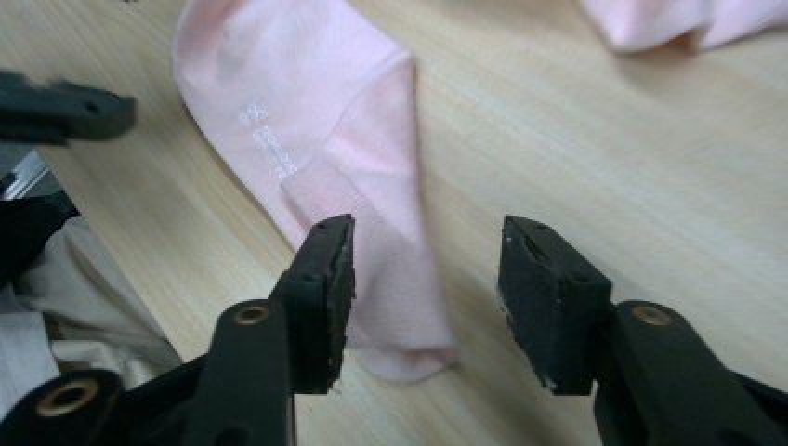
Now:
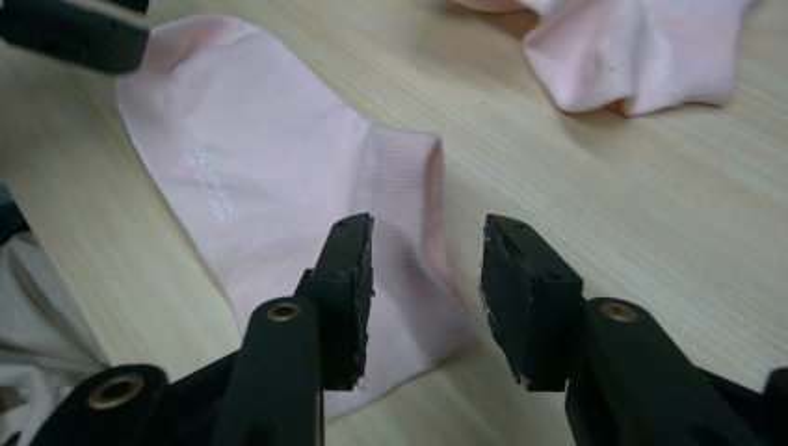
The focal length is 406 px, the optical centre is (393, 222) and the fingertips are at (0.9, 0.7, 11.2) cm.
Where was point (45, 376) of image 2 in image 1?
[112, 350]
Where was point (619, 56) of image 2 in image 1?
out of view
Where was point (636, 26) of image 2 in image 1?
out of view
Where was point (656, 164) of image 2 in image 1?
[729, 104]
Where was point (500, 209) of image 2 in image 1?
[551, 165]
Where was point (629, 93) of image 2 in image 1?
[698, 23]
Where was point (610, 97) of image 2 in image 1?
[675, 31]
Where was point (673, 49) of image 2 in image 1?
out of view
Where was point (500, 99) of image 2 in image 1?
[545, 44]
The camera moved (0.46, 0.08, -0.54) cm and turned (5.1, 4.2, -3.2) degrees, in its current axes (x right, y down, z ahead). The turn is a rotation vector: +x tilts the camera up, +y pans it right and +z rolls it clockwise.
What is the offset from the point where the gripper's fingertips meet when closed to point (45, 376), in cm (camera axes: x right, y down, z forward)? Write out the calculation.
Same point in image 1: (112, 350)
Lens distortion: small
Corrected for the turn = (112, 350) rotated by (-5.1, -4.2, 3.2) degrees = (47, 381)
Parallax in y = 381 - 376 = 5 px, too small to triangulate
Estimated depth ≈ 17.7 cm
Right of the camera ≈ -15.3 cm
Down from the camera ≈ 6.8 cm
Offset = (right, down, depth) - fingertips = (-15.3, 6.8, 17.7) - (0.9, 0.7, 11.2) = (-16.2, 6.1, 6.5) cm
Would closing now pinch that exact spot? no
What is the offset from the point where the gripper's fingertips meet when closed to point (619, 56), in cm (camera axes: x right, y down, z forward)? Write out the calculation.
Same point in image 1: out of view, so can't triangulate
Estimated depth ≈ 13.8 cm
Right of the camera = (x - centre x) · depth / focal length = (619 - 393) · 13.8 / 406 = 7.7 cm
Down from the camera = (y - centre y) · depth / focal length = (56 - 222) · 13.8 / 406 = -5.6 cm
Offset = (right, down, depth) - fingertips = (7.7, -5.6, 13.8) - (0.9, 0.7, 11.2) = (6.8, -6.3, 2.6) cm
Would closing now pinch that exact spot? no
